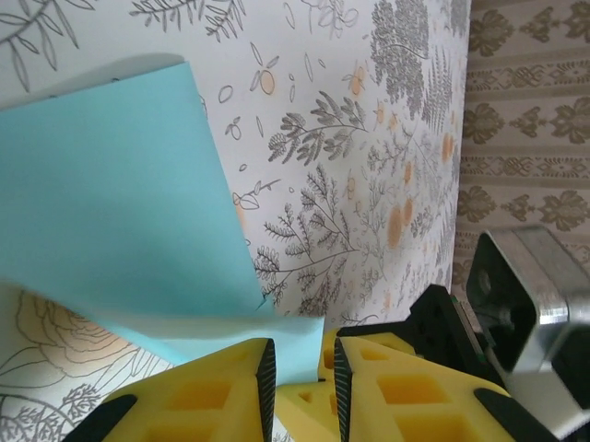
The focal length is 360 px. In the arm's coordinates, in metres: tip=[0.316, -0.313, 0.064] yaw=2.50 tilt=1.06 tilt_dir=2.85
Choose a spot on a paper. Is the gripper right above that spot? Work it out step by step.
Paper: at (121, 203)
Where the gripper would land: (186, 318)
Error right in the picture ≈ -0.018 m
Error up in the picture ≈ 0.039 m
Picture right, in the arm's axes = (cos(yaw), sin(yaw)) = (cos(2.50), sin(2.50)) = (-0.801, 0.598)
Picture up, in the arm's axes = (-sin(yaw), cos(yaw)) = (-0.598, -0.801)
Move = error right × picture right + error up × picture up = -0.018 × (-0.801, 0.598) + 0.039 × (-0.598, -0.801) = (-0.009, -0.042) m
New position = tip + move = (0.316, -0.313) + (-0.009, -0.042) = (0.307, -0.355) m
Distance to move = √((-0.009)² + (-0.042)²) = 0.043 m
Lined up (within 0.02 m)? 0.043 ≥ 0.02, so no
